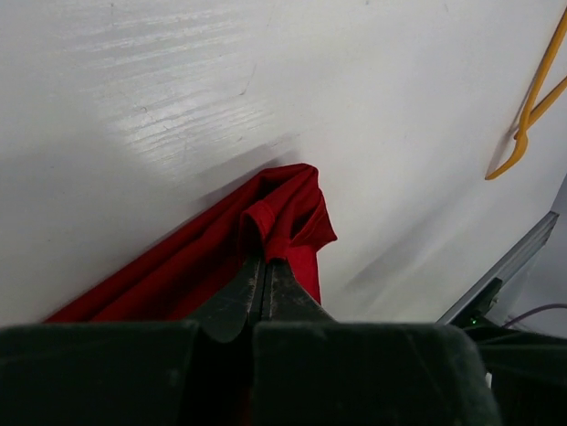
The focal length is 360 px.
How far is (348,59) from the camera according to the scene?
155 millimetres

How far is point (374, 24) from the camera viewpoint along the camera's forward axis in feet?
0.511

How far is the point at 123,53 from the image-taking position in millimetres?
99

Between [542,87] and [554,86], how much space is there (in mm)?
30

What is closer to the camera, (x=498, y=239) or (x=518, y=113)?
(x=518, y=113)

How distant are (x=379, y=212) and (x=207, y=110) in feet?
0.467

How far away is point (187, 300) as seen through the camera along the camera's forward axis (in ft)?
0.471

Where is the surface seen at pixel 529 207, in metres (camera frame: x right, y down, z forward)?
(0.341, -0.008, 0.492)

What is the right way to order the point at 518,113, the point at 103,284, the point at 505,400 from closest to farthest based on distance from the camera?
the point at 103,284
the point at 505,400
the point at 518,113

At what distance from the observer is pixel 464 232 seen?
1.175 feet

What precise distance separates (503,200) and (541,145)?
7.6cm

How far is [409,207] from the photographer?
0.838 feet

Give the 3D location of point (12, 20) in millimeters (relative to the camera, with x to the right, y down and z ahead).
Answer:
(-63, -44, 82)

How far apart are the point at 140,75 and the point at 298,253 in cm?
10.1

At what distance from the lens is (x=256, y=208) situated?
5.23 inches

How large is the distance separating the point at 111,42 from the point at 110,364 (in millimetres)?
93

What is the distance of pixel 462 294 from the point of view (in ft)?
1.544

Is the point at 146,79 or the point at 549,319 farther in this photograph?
the point at 549,319

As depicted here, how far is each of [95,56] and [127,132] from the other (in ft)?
0.073

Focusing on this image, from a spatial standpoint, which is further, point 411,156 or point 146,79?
point 411,156

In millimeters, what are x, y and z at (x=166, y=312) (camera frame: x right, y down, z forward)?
(-46, 39, 140)

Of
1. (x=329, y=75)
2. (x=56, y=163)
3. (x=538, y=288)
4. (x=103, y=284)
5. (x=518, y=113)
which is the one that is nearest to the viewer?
(x=56, y=163)

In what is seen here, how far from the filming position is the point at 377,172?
208mm
